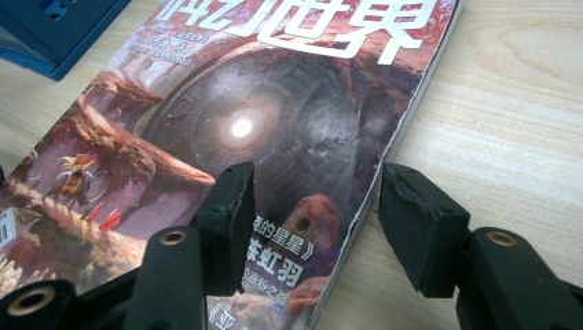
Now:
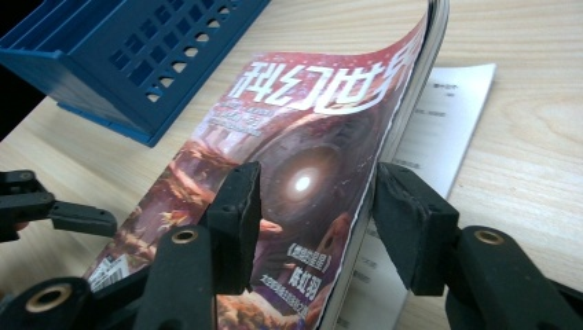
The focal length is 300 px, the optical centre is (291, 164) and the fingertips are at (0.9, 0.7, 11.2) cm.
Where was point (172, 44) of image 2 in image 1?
out of view
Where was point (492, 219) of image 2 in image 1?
[450, 155]
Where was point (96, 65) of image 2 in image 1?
out of view
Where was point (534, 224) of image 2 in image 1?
[493, 160]
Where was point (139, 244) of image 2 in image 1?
[32, 195]
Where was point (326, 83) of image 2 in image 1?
[274, 6]
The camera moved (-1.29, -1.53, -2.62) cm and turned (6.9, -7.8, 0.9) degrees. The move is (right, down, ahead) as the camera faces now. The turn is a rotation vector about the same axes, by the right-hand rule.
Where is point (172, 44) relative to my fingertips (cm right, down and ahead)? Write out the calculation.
In image 1: out of view, so can't triangulate
Estimated depth: about 26.4 cm
Right of the camera = (x - centre x) * depth / focal length = (172 - 291) * 26.4 / 300 = -10.5 cm
Down from the camera = (y - centre y) * depth / focal length = (44 - 164) * 26.4 / 300 = -10.6 cm
Offset = (right, down, depth) - fingertips = (-10.5, -10.6, 26.4) - (0.9, 0.7, 11.2) = (-11.4, -11.3, 15.2) cm
Between the fingers? no
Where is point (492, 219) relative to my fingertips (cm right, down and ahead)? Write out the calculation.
In image 1: (450, 155)
Lens distortion: small
Corrected for the turn = (450, 155) rotated by (-6.9, 7.8, -0.9) degrees = (508, 189)
Disparity in y = 189 - 219 = -30 px
Pixels from centre = 189 - 164 = 25 px
Depth = (focal length * move down - pixels from centre * move ahead) / disparity = (300 * (-1.53) - 25 * (-2.62)) / (-30) = (-459 - (-65.5)) / (-30) = -393.5 / (-30) = 13.1 cm
Right of the camera = (x - centre x) * depth / focal length = (492 - 291) * 13.1 / 300 = 8.8 cm
Down from the camera = (y - centre y) * depth / focal length = (219 - 164) * 13.1 / 300 = 2.4 cm
Offset = (right, down, depth) - fingertips = (8.8, 2.4, 13.1) - (0.9, 0.7, 11.2) = (7.9, 1.7, 1.9) cm
Between the fingers? no
